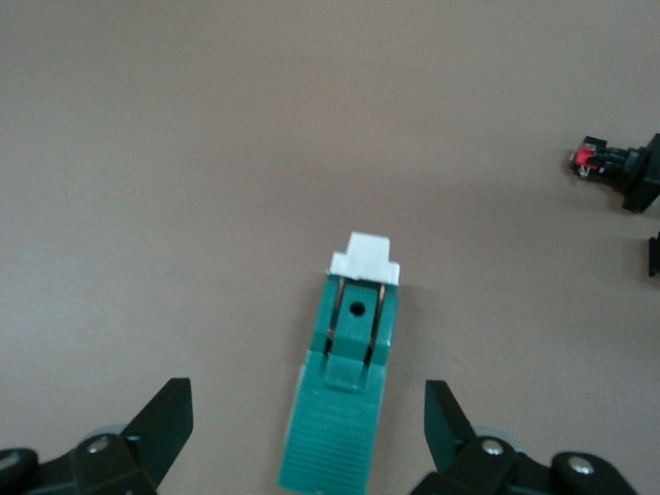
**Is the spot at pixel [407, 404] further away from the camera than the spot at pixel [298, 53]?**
No.

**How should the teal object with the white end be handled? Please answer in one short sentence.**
Grasp it gently by the sides of its teal body, avoiding the metal strips.

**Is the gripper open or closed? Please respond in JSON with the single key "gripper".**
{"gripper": "open"}

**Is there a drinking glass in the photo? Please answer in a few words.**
No, there is not.

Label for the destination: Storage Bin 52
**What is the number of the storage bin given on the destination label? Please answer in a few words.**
Bin 52

